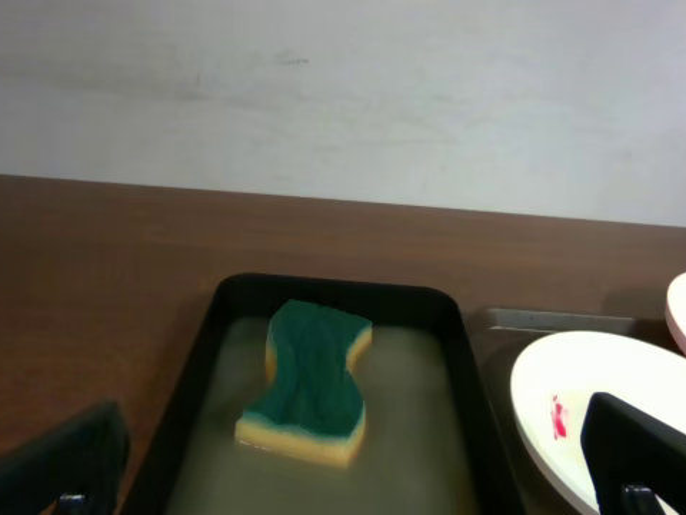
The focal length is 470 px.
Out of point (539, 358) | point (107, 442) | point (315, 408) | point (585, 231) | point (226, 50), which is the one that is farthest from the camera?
point (585, 231)

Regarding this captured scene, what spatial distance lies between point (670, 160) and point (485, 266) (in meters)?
0.34

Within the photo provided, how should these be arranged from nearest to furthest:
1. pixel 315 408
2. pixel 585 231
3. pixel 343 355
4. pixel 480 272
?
pixel 315 408, pixel 343 355, pixel 480 272, pixel 585 231

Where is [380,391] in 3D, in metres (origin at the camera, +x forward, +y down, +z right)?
(0.324, 0.093, 0.027)

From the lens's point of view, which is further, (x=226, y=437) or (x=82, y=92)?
(x=82, y=92)

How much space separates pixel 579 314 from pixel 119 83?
1.867ft

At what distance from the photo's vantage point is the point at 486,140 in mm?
598

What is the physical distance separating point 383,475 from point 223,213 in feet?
1.26

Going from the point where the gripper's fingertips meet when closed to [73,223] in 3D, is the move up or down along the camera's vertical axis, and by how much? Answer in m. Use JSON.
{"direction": "up", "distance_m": 0.070}

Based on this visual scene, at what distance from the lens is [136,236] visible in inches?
19.55

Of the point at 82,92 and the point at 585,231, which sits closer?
the point at 82,92

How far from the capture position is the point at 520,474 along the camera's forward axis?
27.8 cm

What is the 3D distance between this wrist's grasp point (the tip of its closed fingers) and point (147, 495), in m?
0.18

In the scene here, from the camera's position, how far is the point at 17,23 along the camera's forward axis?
526 mm

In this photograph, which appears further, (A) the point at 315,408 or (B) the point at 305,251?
(B) the point at 305,251

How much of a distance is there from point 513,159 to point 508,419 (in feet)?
1.32

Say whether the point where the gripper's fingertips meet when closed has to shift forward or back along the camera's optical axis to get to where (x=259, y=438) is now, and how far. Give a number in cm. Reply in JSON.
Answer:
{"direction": "forward", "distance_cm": 17.4}

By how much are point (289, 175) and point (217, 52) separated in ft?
0.55

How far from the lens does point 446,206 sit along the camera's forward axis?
0.65m

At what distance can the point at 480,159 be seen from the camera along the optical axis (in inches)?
24.09

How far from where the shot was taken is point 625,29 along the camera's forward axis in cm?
53.2

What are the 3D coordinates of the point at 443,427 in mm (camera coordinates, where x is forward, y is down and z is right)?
(302, 111, 66)

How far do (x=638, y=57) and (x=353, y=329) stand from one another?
1.654 ft

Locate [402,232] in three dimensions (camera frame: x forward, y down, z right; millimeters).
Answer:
(562, -30, 73)

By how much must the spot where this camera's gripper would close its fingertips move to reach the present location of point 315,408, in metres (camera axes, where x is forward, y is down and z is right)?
(0.175, 0.054, -0.018)

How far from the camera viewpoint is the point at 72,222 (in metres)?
0.51

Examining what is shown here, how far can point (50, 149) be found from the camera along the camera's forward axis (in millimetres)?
599
